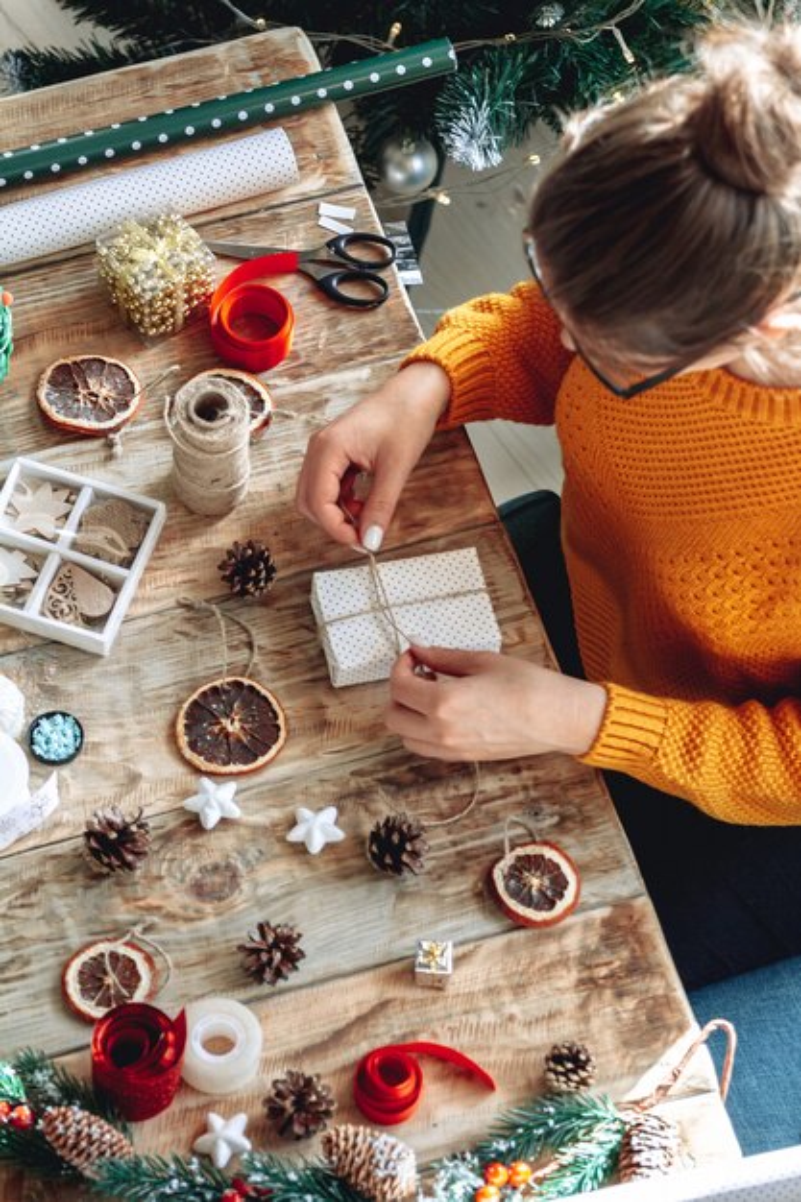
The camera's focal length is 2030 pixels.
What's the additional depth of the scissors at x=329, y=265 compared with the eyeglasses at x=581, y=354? 0.32 m
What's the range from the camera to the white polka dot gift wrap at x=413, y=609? 1.48 m
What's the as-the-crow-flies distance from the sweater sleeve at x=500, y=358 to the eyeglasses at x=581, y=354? 0.30 m
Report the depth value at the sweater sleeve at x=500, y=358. 1.59 m
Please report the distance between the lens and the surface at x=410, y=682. 1.42 m
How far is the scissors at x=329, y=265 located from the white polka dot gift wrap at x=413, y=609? 0.31 m
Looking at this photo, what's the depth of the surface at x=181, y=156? 1.63 m
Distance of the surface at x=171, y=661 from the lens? 1.47 m
